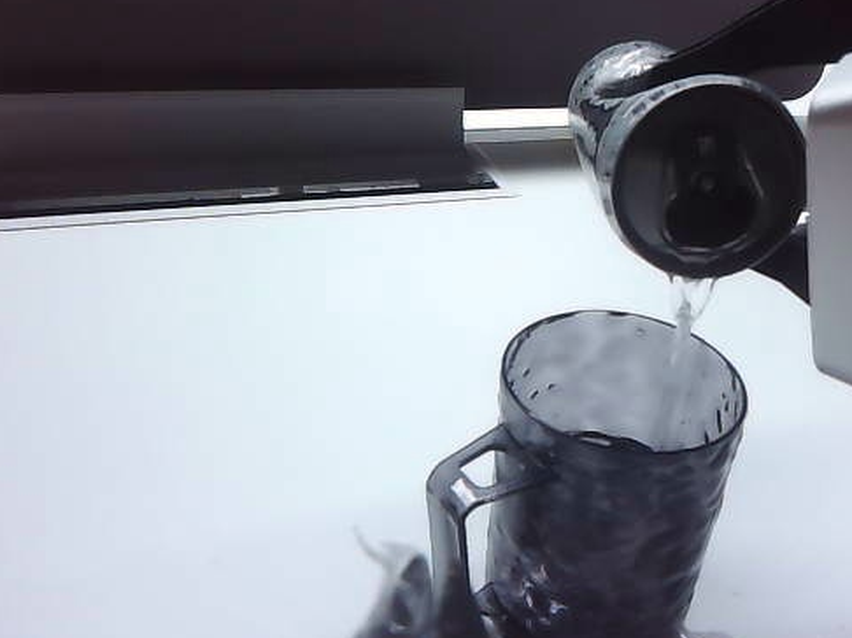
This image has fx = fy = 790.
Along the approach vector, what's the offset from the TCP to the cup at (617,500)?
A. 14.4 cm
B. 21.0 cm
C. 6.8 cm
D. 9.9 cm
D
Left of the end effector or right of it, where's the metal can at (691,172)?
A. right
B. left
A
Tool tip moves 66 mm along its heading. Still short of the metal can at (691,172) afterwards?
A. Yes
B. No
A
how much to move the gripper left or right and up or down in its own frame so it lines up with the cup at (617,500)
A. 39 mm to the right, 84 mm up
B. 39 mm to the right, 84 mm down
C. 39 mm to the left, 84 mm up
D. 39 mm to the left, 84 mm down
B
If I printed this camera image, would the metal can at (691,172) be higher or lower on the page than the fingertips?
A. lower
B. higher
B
